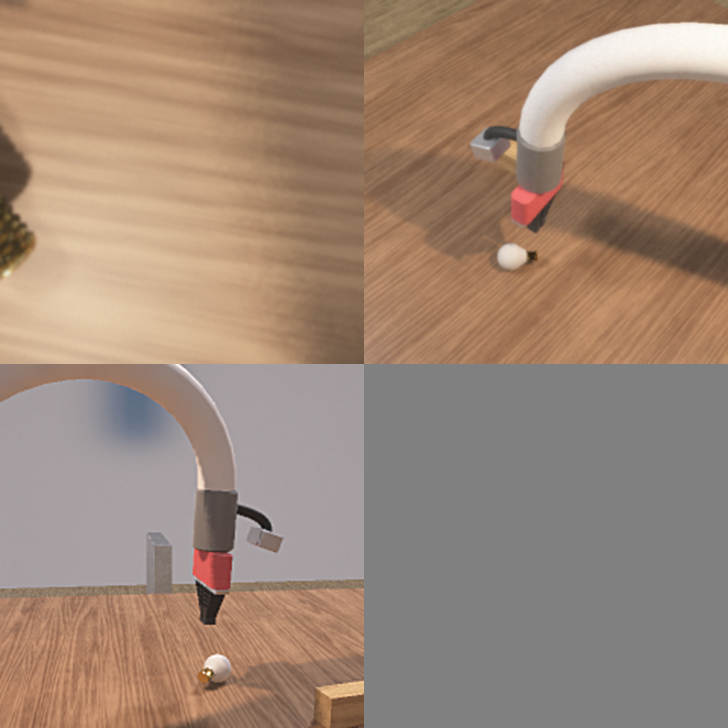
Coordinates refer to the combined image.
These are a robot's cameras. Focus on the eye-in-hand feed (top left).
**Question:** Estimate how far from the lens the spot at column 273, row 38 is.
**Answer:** 0.195 m.

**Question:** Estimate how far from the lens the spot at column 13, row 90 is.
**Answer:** 0.189 m.

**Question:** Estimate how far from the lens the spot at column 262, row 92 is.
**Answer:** 0.199 m.

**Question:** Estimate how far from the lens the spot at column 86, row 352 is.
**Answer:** 0.215 m.

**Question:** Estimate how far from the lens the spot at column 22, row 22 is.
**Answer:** 0.184 m.

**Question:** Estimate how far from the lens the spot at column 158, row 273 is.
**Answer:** 0.210 m.

